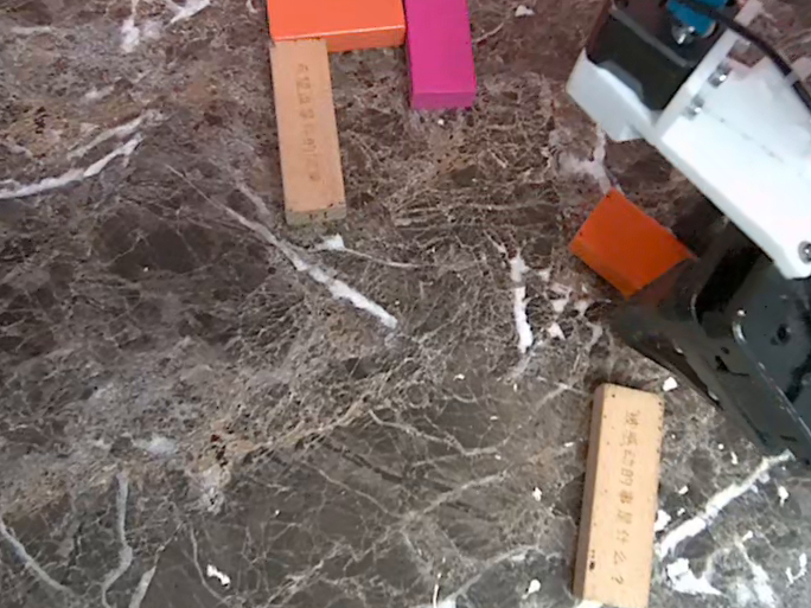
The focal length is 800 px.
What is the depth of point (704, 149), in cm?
23.0
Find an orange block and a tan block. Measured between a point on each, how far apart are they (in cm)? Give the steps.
Orange block: pixel (334, 10), depth ≈ 35.4 cm
Tan block: pixel (307, 129), depth ≈ 33.4 cm
Gap in the image plane ≈ 5.3 cm
Depth gap = 35.4 - 33.4 = 2.0 cm
Total distance = √(gap in the image plane² + depth gap²) = √(5.3² + 2.0²) = 5.7 cm
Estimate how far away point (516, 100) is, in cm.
36.8
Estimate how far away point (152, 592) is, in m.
0.285
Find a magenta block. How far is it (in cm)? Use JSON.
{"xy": [436, 37], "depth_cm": 35.7}
